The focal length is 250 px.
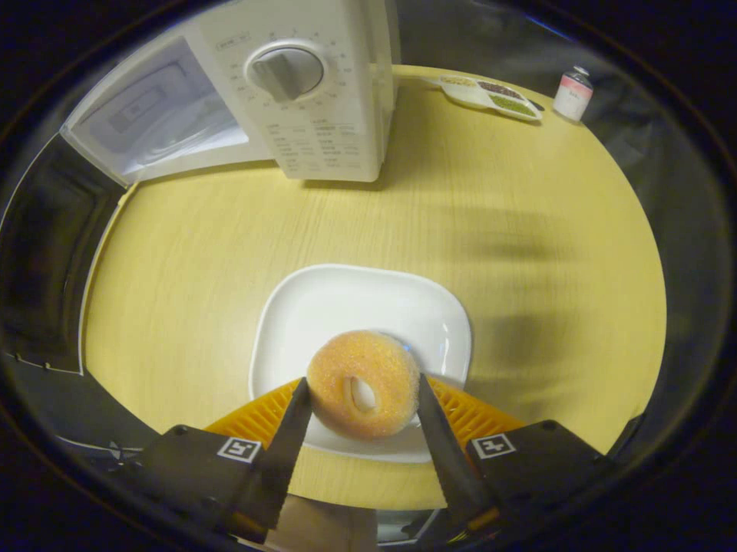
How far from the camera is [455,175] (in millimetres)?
197

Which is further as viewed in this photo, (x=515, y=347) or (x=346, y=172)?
(x=346, y=172)

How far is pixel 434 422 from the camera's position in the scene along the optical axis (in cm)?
9.3

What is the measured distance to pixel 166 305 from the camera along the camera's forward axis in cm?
18.2

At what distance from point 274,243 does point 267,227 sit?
21 mm

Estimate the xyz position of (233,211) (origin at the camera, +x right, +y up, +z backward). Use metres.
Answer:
(-0.131, 0.072, -0.206)

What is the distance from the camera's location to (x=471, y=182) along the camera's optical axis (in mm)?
194

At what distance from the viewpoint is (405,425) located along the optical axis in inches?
4.43

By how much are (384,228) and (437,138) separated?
144 mm

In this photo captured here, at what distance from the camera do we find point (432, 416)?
0.098 meters

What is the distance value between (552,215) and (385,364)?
0.697ft

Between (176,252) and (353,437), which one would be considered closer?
(353,437)

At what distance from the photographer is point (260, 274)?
0.599 feet

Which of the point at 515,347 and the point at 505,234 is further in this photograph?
the point at 505,234

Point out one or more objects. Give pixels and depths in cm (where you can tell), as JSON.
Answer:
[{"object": "divided condiment tray", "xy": [487, 96]}, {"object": "white plate", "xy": [360, 307], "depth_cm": 16.4}, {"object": "sugared doughnut", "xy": [364, 382]}, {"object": "small bottle", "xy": [571, 84]}, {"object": "yellow table", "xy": [521, 230], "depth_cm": 17.5}, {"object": "white microwave", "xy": [299, 92]}]

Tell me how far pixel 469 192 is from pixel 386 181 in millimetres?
74

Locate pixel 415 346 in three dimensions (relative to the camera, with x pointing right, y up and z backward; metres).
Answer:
(0.031, -0.052, -0.151)

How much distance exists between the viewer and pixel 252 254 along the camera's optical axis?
0.189 metres
